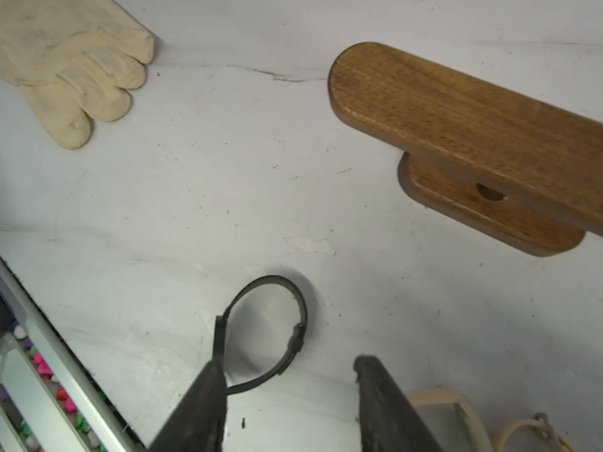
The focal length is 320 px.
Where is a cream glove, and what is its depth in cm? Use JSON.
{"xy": [59, 51], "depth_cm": 33.2}
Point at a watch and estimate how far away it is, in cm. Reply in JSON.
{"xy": [295, 339], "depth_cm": 21.9}
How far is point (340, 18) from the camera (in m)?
0.329
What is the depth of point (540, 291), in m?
0.226
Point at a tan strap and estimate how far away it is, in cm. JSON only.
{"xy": [435, 393], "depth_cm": 19.2}
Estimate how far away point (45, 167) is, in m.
0.298
